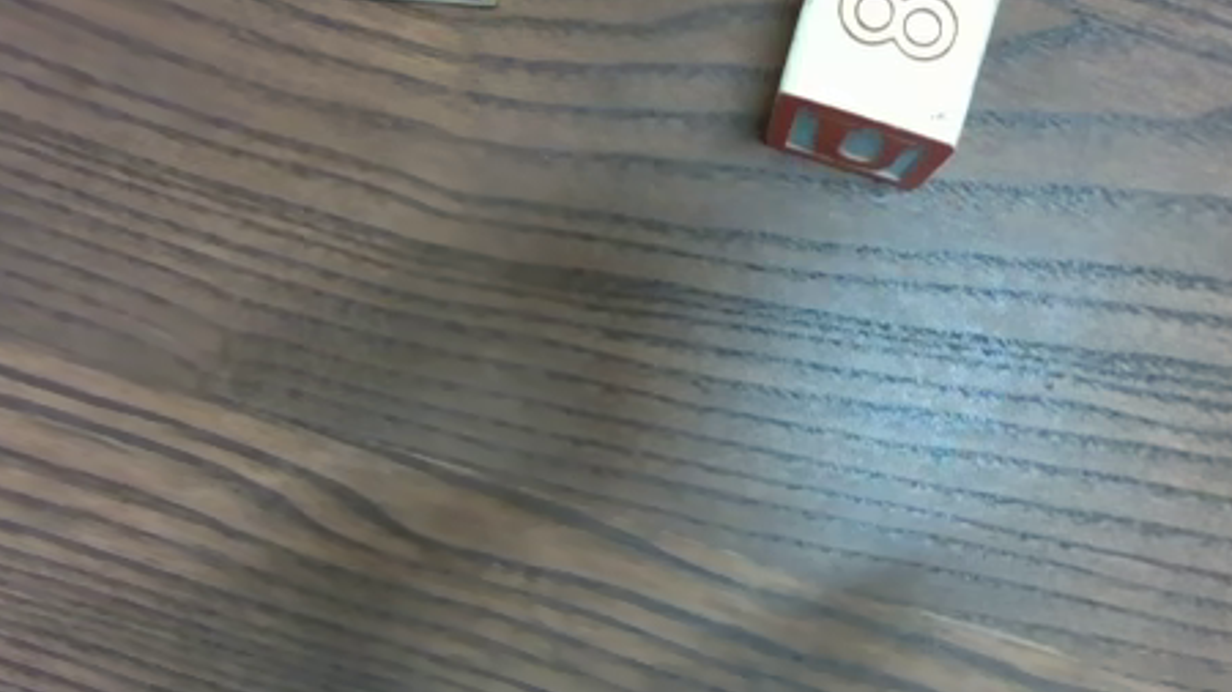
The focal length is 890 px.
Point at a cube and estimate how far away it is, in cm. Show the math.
Location: (896, 17)
Opposite edges: (799, 28), (974, 81)
Size in pixels = √((974 - 799)² + (81 - 28)²) = 183 px
Physical size ≈ 2.9 cm
Depth = focal length × physical size / size in pixels = 890 × 2.9 / 183 = 14.1 cm
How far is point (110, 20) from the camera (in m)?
0.163
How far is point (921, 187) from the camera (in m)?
0.172
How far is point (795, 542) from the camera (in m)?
0.173
